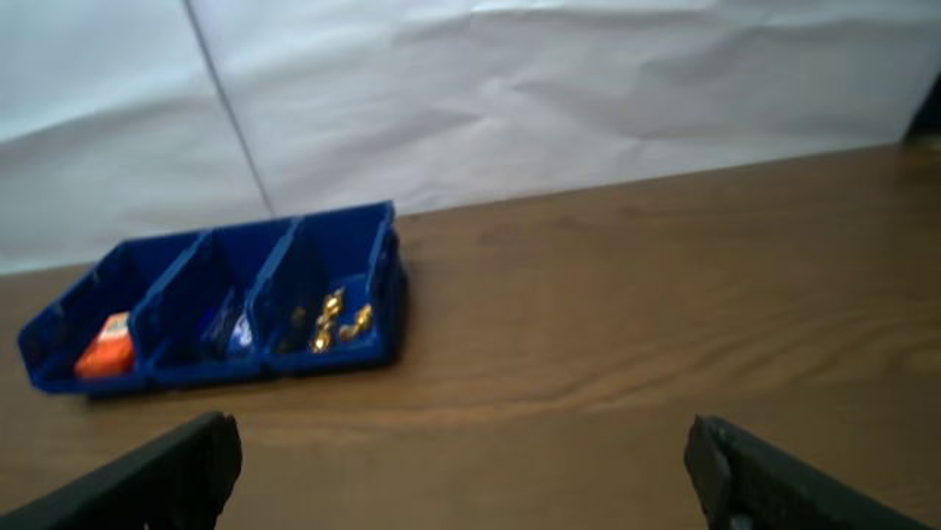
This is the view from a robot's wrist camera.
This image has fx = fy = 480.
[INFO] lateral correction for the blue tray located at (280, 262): Left.
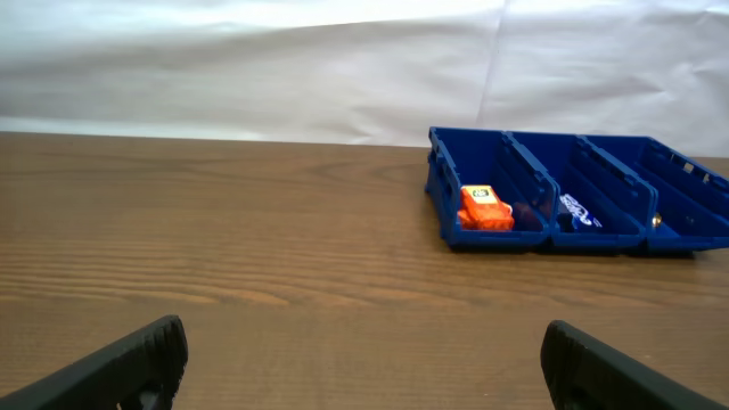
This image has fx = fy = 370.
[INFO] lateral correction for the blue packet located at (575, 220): Right.
